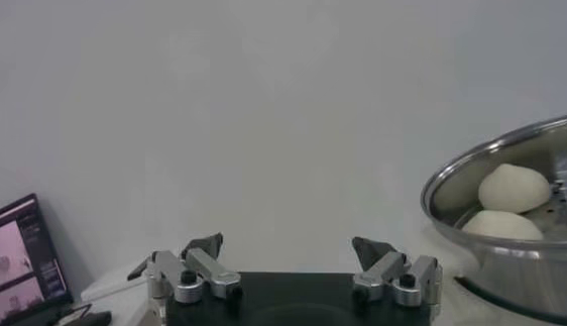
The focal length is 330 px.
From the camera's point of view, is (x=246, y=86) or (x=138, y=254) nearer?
(x=246, y=86)

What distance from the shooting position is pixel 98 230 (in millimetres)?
729

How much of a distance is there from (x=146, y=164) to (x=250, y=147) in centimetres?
22.6

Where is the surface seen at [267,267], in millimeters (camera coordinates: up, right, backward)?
(-224, -34, -711)

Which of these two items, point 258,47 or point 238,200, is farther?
point 238,200

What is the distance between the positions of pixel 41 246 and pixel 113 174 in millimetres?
225

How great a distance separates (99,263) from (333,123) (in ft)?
2.00

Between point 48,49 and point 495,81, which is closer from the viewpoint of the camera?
point 495,81

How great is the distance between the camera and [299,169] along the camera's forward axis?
0.66m

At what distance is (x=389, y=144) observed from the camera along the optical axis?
63.8cm

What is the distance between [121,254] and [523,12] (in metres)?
0.91

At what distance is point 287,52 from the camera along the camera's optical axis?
2.037 feet

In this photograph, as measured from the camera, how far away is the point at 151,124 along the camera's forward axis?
674 millimetres

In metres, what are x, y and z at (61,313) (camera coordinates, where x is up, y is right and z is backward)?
(-0.307, -0.455, -0.664)

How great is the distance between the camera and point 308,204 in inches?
26.65

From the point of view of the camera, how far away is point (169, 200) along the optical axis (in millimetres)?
702

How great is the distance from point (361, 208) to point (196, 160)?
35.0 centimetres

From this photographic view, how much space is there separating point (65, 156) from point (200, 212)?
1.049 ft

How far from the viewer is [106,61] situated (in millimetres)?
656

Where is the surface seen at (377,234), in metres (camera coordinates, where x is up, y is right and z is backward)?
(-0.145, 0.191, -0.676)

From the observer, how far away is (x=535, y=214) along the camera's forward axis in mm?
403
